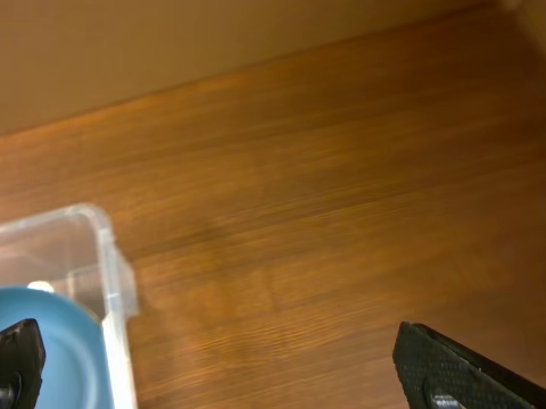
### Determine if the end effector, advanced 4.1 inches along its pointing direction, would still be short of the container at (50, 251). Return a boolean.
True

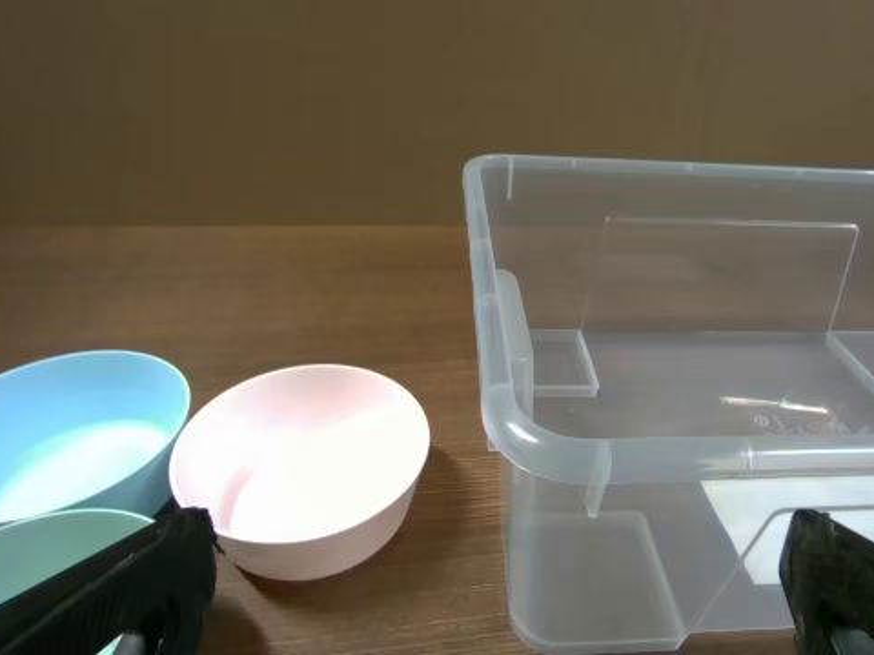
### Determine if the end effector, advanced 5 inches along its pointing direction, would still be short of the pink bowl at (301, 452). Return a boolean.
True

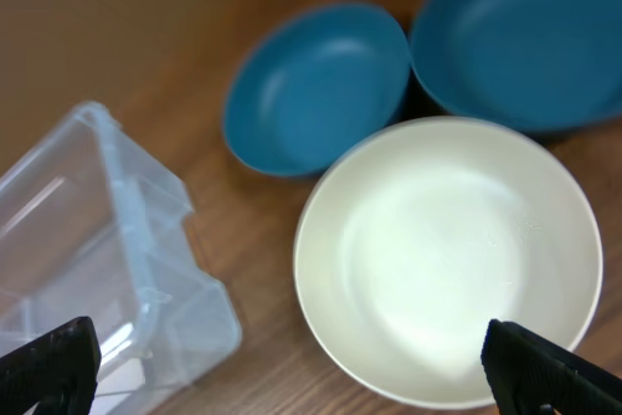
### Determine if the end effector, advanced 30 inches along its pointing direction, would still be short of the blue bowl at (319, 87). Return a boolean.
False

